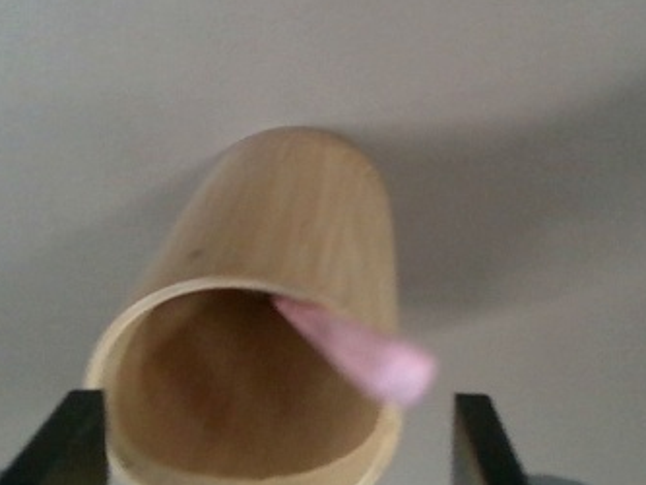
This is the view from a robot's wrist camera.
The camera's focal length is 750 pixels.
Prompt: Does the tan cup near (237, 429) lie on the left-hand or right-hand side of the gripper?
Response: Confirmed: left.

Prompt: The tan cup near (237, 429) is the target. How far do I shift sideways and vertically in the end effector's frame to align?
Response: It's 0.8 in left and 1.5 in down.

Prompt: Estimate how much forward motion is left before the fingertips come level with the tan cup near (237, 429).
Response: Something like 2.8 in.

